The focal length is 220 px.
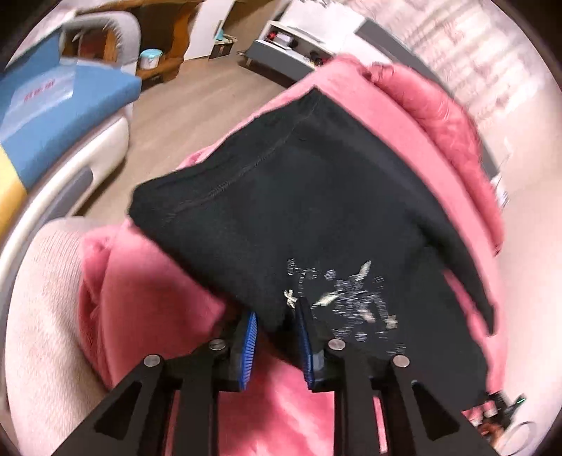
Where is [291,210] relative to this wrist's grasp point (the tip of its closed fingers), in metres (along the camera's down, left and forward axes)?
(-0.061, -0.010, 0.030)

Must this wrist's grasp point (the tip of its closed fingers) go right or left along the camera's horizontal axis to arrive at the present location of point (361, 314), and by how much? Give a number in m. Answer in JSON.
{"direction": "right", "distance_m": 0.067}

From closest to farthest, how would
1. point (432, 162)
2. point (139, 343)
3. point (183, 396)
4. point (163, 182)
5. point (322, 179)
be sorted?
point (183, 396), point (139, 343), point (163, 182), point (322, 179), point (432, 162)

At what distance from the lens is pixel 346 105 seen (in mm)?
394

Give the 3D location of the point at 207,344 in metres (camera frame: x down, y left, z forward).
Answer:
(0.037, 0.026, 0.072)

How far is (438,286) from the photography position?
0.213 meters

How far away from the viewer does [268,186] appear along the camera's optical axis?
0.158 metres

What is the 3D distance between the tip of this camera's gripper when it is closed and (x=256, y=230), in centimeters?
4.7

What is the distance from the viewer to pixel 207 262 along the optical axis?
11.3 centimetres

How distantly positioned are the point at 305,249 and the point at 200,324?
0.089 meters

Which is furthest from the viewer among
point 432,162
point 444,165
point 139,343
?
point 444,165

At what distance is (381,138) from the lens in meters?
0.387

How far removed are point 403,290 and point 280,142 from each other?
0.188 m

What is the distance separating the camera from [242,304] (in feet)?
0.365

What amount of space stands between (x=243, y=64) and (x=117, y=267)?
6.269 feet

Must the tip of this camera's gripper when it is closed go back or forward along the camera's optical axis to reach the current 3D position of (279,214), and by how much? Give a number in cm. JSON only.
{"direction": "forward", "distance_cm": 2.3}

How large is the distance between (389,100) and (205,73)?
111.3cm

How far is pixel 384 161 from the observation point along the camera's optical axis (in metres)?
0.258

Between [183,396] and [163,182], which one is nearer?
[183,396]

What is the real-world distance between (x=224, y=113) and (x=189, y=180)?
1.028 metres

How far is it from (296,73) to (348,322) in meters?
1.678

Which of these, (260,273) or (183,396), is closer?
(183,396)

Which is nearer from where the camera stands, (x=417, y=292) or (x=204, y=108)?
(x=417, y=292)

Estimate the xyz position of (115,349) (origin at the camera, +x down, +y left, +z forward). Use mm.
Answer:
(53, 83, 79)

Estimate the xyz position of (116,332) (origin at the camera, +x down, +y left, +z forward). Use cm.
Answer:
(4.4, 8.3, 8.3)

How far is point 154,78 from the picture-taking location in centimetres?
76.6

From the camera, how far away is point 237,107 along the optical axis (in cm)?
98.7
